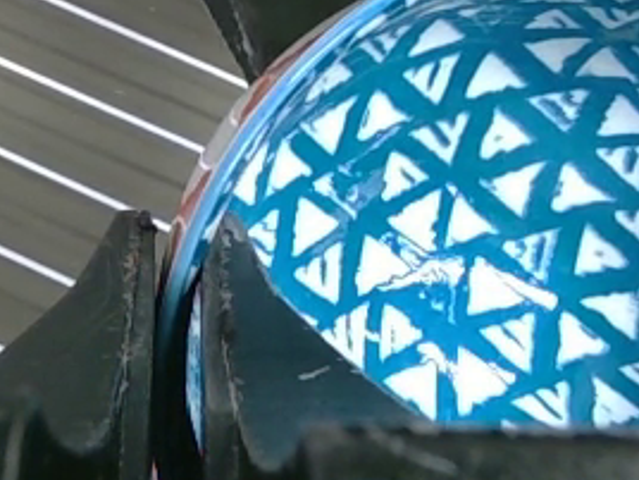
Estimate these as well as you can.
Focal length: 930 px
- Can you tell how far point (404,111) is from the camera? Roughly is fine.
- Looks like 6 inches.
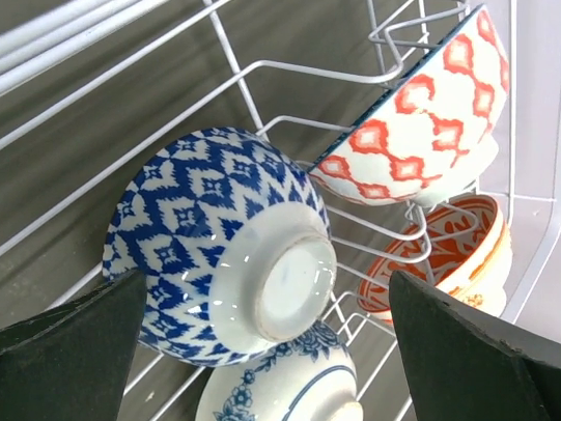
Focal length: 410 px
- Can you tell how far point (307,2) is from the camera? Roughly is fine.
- Looks like 10 inches.
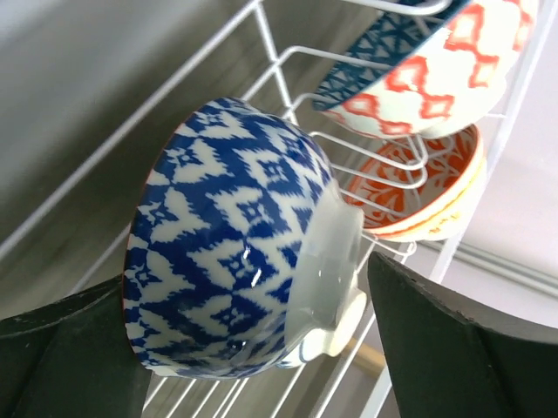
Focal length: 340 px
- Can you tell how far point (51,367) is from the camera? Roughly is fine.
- Looks like 3 inches.
